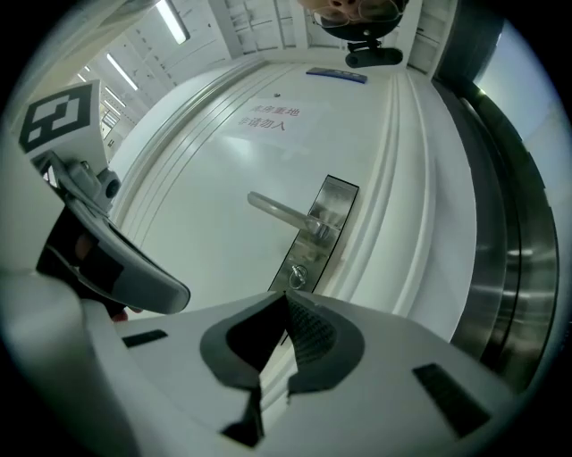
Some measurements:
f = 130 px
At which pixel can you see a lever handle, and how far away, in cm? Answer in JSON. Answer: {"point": [278, 211], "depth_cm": 20.1}
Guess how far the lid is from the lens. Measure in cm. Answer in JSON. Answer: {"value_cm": null}
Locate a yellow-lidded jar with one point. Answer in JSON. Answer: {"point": null}
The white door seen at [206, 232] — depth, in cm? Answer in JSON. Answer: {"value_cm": 28.0}
